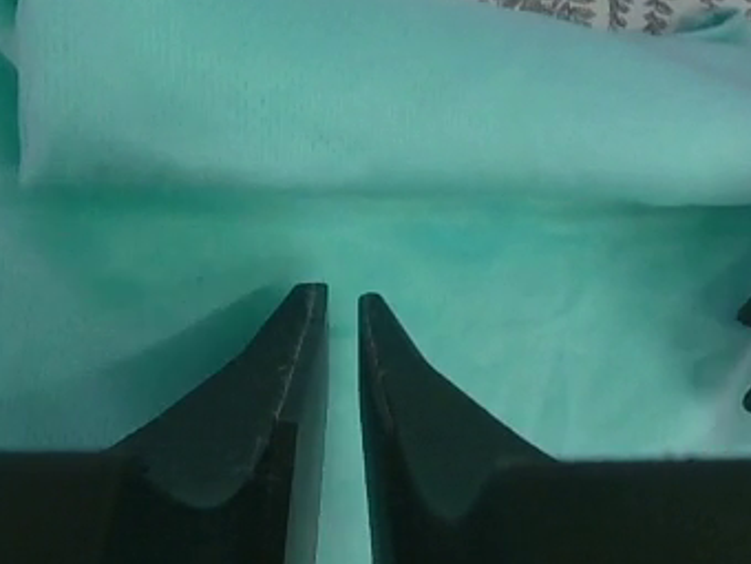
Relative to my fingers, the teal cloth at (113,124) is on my left.
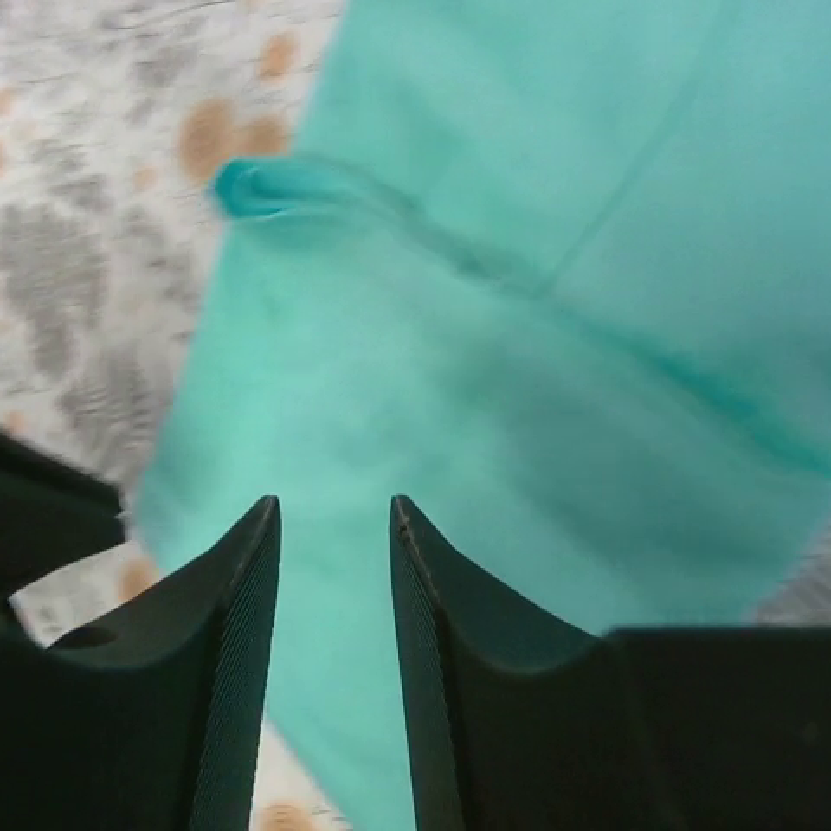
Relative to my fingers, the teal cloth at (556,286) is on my right.
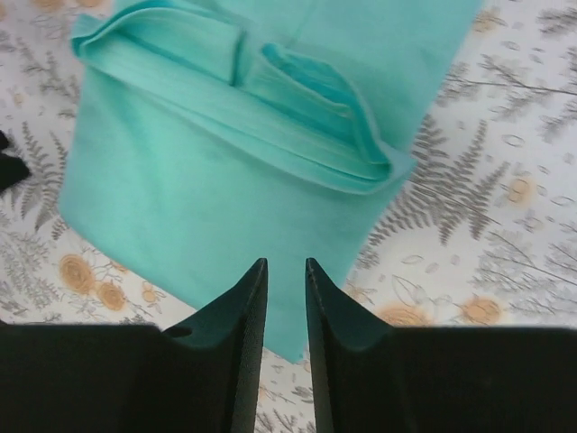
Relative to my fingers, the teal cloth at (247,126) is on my left.
